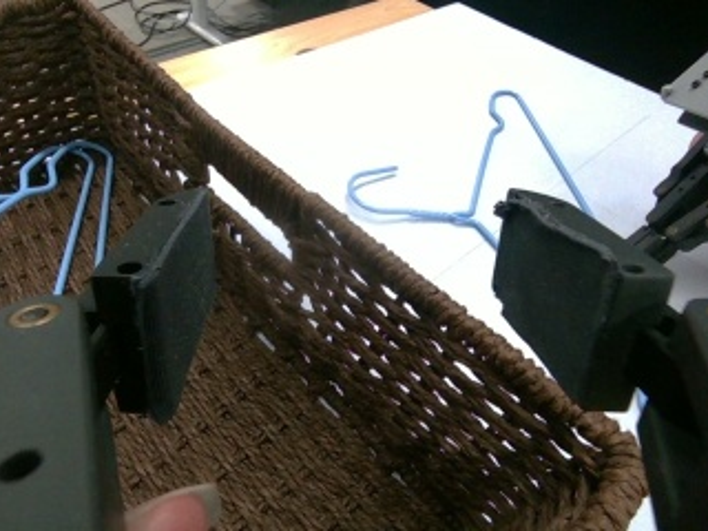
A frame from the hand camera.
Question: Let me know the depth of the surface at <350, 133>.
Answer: It's roughly 435 millimeters from the lens.

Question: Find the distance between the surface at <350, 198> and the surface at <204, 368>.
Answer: It's about 179 millimeters.

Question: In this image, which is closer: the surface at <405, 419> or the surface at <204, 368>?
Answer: That would be the surface at <405, 419>.

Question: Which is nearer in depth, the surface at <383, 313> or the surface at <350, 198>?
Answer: Should be the surface at <383, 313>.

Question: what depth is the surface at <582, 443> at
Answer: It's roughly 148 millimeters from the lens.

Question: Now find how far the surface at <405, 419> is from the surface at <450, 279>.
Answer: The distance is about 146 millimeters.

